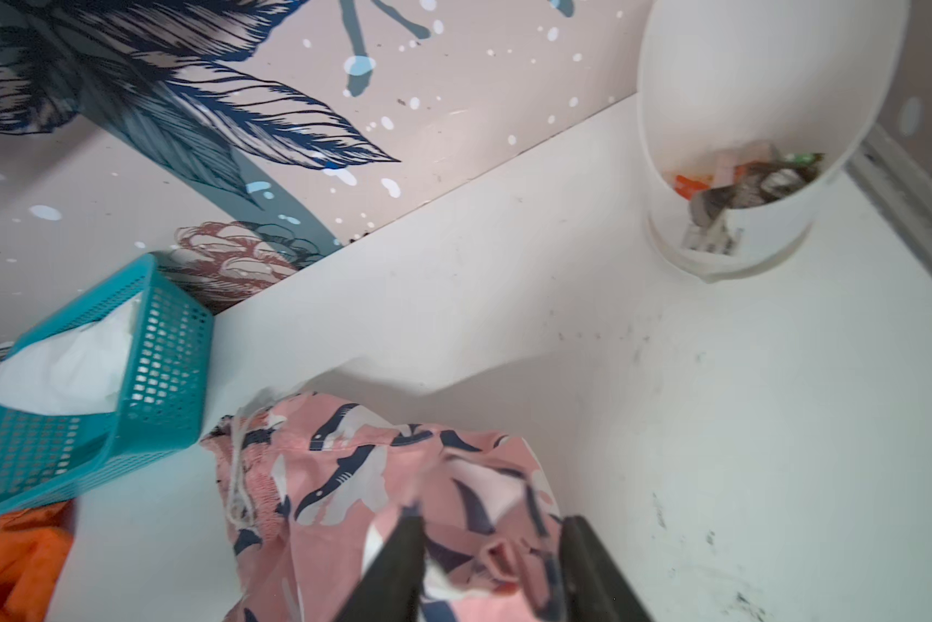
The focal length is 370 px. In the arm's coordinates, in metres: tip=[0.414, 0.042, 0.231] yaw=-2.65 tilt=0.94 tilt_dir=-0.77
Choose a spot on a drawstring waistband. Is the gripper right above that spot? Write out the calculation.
Drawstring waistband: pixel (241, 471)
Going straight down, the gripper lands at: (598, 512)
Error right in the picture ≈ -0.339 m
Error up in the picture ≈ 0.028 m
Picture right, in the arm's axes = (cos(yaw), sin(yaw)) = (cos(-2.65), sin(-2.65)) = (-0.882, -0.472)
Picture up, in the arm's axes = (-sin(yaw), cos(yaw)) = (0.472, -0.882)
Move = error right × picture right + error up × picture up = -0.339 × (-0.882, -0.472) + 0.028 × (0.472, -0.882) = (0.312, 0.135) m
Target = tip + move = (0.414, 0.042) + (0.312, 0.135) = (0.726, 0.177) m
Distance to move = √(0.312² + 0.135²) = 0.340 m
Lined up (within 0.02 m)? 0.340 ≥ 0.02, so no
